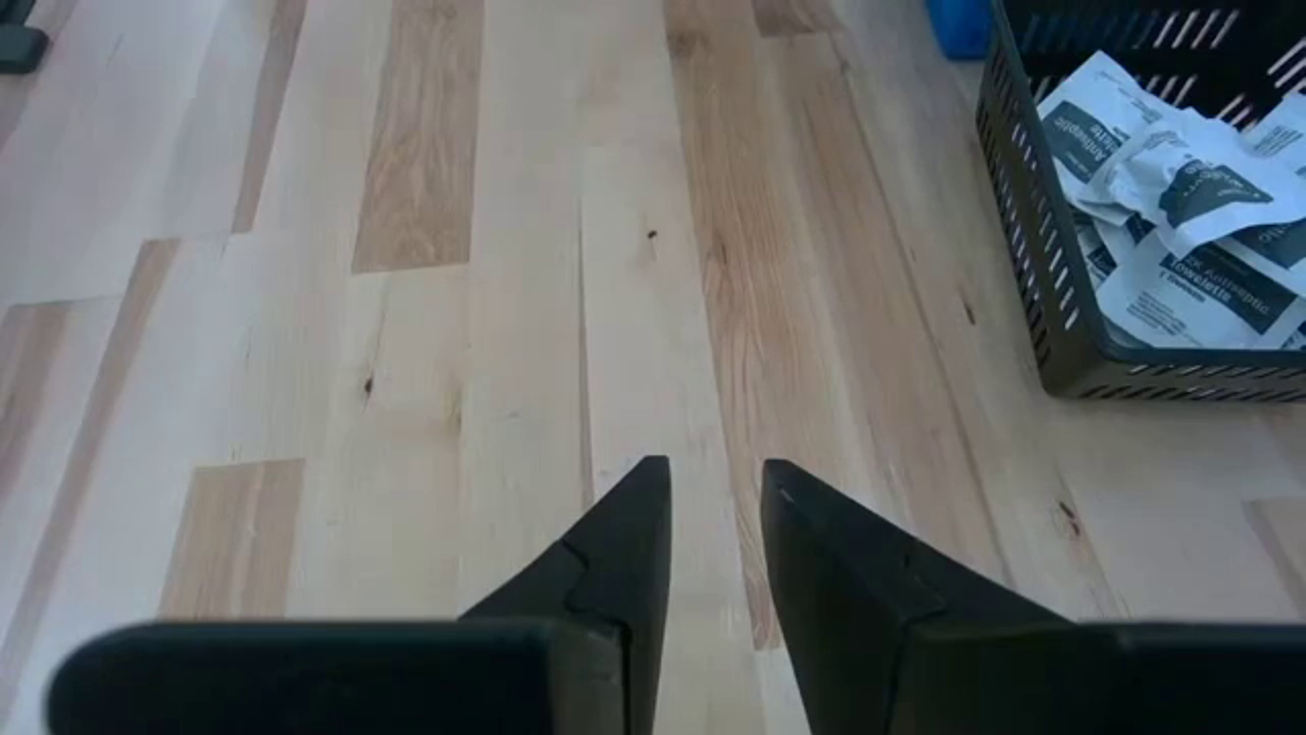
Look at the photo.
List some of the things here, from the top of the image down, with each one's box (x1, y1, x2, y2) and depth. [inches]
black plastic basket: [977, 0, 1306, 402], 9.5 in
white packet: [1039, 51, 1169, 225], 9.3 in
white packet: [1084, 110, 1306, 257], 8.1 in
white packet: [1094, 212, 1155, 263], 8.9 in
white packet: [1073, 212, 1116, 292], 9.1 in
white packet: [1098, 231, 1306, 349], 8.4 in

